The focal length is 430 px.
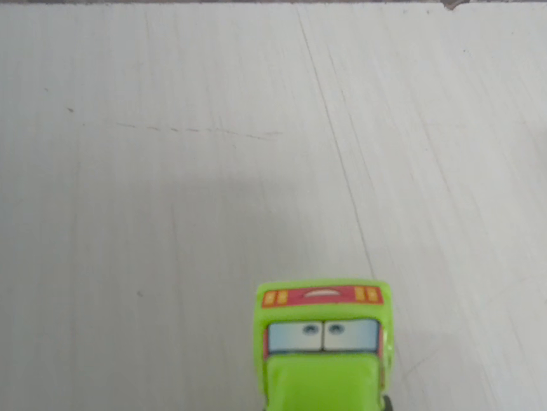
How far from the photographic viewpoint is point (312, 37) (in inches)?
6.60

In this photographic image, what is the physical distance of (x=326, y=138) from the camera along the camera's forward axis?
147 mm

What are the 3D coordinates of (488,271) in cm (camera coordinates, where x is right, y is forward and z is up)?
(7.0, 12.9, -2.0)

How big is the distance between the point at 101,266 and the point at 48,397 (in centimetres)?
3.1

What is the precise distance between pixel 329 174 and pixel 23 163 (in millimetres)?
89

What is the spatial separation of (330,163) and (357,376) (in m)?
0.083

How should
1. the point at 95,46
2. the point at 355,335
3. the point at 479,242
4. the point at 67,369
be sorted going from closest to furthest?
1. the point at 355,335
2. the point at 67,369
3. the point at 479,242
4. the point at 95,46

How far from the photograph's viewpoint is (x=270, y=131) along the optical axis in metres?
0.146

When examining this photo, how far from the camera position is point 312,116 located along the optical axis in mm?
150

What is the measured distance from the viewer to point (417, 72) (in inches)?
6.49

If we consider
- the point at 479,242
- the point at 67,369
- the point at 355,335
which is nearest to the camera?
the point at 355,335

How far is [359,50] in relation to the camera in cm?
16.7

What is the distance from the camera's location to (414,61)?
0.550ft

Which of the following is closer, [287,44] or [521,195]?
[521,195]

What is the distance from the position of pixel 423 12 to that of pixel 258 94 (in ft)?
0.286

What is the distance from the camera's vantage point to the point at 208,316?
0.386ft

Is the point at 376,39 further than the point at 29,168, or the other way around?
the point at 376,39

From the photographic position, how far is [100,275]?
12.1 cm

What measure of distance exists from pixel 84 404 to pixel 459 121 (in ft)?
0.475

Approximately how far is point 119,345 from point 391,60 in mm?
133

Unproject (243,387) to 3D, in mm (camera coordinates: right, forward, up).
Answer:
(-7, 110, -43)

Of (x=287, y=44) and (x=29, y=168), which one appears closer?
(x=29, y=168)

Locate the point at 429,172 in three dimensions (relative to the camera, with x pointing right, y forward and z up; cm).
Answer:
(5.6, 14.4, 1.1)
